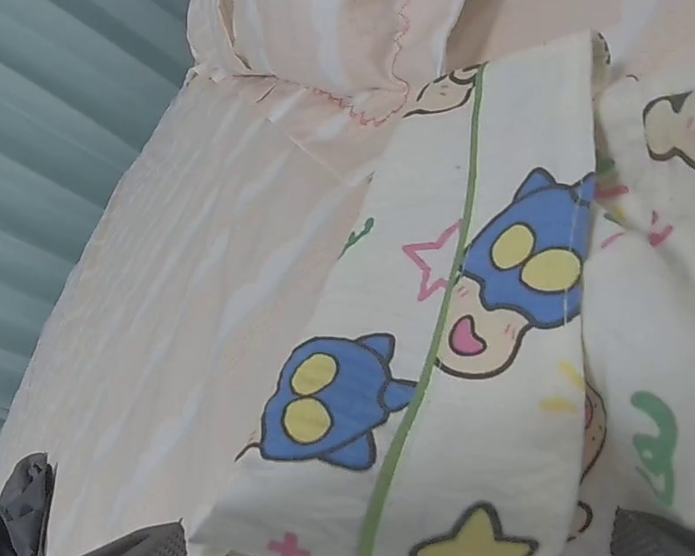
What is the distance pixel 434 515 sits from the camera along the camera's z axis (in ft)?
0.258

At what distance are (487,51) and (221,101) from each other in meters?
0.340

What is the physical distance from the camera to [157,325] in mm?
304

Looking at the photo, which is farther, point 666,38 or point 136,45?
point 136,45

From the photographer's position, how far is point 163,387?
0.828ft

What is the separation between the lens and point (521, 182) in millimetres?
105

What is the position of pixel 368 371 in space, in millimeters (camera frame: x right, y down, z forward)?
(5, 22, 106)

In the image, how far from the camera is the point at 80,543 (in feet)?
0.888

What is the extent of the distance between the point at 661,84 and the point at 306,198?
15.8cm

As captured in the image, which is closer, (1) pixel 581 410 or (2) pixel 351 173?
(1) pixel 581 410

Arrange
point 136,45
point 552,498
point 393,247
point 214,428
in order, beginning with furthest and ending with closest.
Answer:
point 136,45 > point 214,428 > point 393,247 > point 552,498

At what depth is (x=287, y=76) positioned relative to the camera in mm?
260

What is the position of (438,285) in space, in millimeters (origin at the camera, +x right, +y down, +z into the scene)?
(22, 2, 108)

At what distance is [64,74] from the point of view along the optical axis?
1.053m

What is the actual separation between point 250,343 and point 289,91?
19.0 cm

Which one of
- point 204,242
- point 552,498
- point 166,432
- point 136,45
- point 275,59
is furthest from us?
point 136,45

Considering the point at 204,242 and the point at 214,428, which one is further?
the point at 204,242

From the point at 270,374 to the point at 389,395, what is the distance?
0.086 metres

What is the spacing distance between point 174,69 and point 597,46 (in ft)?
4.318

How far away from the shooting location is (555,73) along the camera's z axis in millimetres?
108

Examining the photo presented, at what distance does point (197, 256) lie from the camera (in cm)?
30.0

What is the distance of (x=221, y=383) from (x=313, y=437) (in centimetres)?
11.6

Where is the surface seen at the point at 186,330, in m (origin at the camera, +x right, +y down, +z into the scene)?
(-0.095, 0.030, 0.259)
